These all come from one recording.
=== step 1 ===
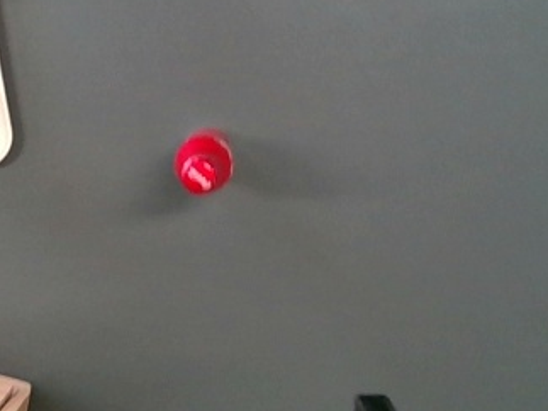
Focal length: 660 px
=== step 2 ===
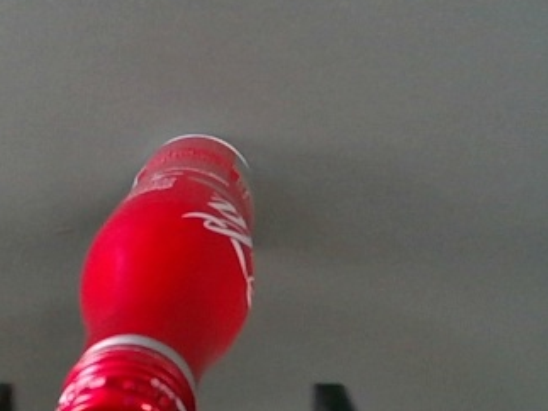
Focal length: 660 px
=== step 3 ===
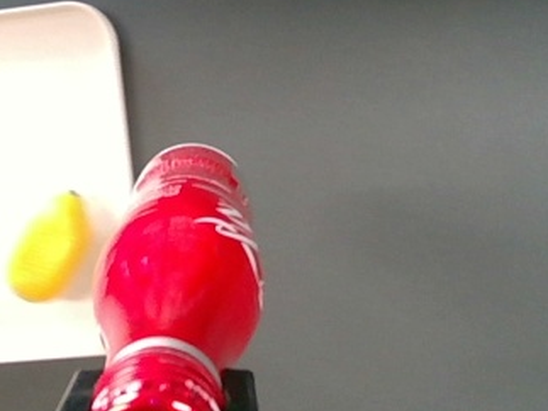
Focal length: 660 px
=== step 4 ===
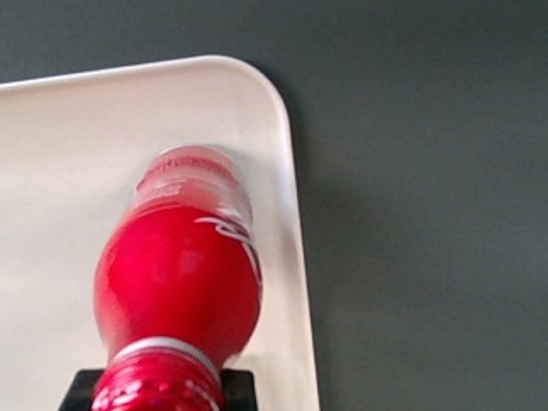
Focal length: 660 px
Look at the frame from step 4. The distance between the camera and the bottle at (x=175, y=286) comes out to 15.3 centimetres.
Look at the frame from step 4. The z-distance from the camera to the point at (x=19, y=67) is 29.8 centimetres.
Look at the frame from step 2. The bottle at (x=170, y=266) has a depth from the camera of 15.1 centimetres.
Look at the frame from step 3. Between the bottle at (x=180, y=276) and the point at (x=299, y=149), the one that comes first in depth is the bottle at (x=180, y=276).
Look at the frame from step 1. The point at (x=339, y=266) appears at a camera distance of 71.5 centimetres.
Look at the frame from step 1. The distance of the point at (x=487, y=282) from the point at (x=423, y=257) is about 7.5 centimetres.
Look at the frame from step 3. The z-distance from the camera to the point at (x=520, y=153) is 50.0 centimetres.
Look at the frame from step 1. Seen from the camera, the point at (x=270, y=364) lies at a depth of 72.7 centimetres.
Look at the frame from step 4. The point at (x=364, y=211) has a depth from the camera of 30.8 centimetres.
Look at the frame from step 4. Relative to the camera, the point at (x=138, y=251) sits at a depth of 16.3 centimetres.
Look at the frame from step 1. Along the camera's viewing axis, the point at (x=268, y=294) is 71.4 centimetres out.
